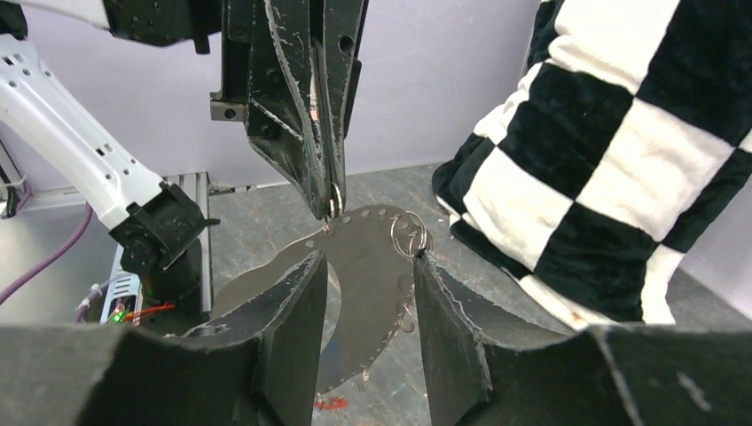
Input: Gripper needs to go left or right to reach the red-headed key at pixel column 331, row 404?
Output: left
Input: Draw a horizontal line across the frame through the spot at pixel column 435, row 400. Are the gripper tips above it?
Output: yes
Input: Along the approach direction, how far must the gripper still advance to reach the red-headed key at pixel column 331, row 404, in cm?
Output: 1.8 centimeters
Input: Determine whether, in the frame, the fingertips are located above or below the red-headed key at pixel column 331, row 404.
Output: above
